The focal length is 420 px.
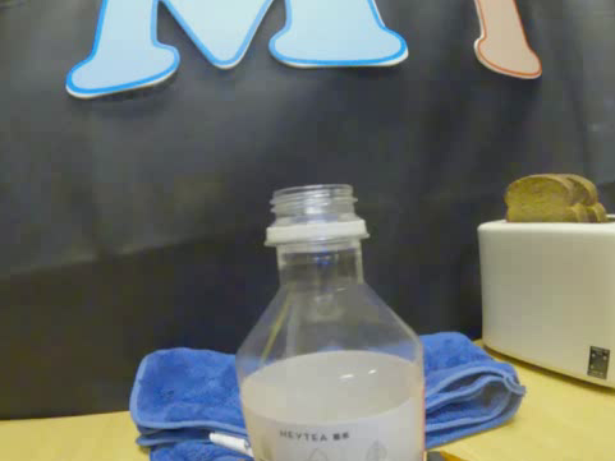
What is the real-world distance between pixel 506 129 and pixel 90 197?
53.8 cm

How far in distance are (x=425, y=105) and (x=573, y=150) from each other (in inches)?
10.65

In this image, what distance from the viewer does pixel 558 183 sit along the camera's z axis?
13.95 inches

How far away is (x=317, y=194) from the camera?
12.7 cm

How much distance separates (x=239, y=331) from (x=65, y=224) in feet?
0.804

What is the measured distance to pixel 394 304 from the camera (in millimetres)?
475

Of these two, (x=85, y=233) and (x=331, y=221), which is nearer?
(x=331, y=221)

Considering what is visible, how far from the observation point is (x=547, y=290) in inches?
14.23

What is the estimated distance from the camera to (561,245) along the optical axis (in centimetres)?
33.8

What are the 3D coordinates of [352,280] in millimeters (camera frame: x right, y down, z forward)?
(14, 18, 128)

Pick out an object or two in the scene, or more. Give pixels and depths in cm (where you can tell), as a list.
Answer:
- blue towel [453,390]: 31.0 cm
- white toaster [581,300]: 32.0 cm
- water bottle [333,415]

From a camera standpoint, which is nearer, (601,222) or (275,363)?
(275,363)

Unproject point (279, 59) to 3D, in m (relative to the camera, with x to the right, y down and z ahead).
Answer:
(-0.036, -0.231, 0.446)

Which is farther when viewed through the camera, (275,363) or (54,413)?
(54,413)

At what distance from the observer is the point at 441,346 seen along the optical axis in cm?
41.3

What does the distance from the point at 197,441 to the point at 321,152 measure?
0.359 meters

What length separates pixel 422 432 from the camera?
0.120m

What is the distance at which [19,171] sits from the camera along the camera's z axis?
0.395 metres
